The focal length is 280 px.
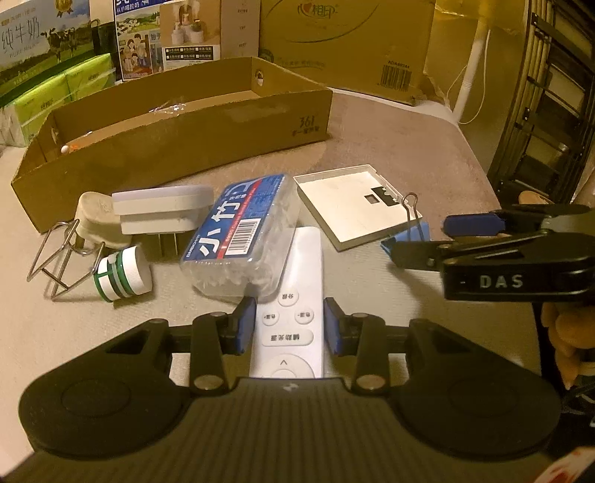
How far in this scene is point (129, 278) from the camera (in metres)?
0.14

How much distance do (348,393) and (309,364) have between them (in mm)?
66

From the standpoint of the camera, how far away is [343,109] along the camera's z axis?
1.293 feet

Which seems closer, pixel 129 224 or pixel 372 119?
pixel 129 224

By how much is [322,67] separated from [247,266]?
0.46 meters

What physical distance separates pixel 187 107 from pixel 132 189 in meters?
0.21

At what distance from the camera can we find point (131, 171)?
20.9 centimetres

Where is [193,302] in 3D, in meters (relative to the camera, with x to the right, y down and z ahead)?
(-0.061, 0.042, 0.164)

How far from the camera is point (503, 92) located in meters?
0.65

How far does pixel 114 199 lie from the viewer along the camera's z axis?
149 mm

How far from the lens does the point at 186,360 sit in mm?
134

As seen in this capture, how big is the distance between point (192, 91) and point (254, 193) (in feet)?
1.02

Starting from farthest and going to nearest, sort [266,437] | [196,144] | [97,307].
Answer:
[196,144]
[97,307]
[266,437]

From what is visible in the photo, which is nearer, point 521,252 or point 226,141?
point 521,252

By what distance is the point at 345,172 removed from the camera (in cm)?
26.6

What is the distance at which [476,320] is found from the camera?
16.4cm

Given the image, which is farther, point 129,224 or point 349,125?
point 349,125

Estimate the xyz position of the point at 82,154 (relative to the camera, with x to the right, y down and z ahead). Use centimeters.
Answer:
(-16.8, -6.6, 17.0)

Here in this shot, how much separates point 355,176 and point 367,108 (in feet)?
0.72

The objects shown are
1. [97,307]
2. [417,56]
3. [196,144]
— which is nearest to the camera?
[97,307]

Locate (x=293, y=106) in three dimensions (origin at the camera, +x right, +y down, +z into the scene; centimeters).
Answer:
(0.3, -13.1, 25.8)

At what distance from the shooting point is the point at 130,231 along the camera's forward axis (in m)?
0.16

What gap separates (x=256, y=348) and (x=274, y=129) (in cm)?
21.3
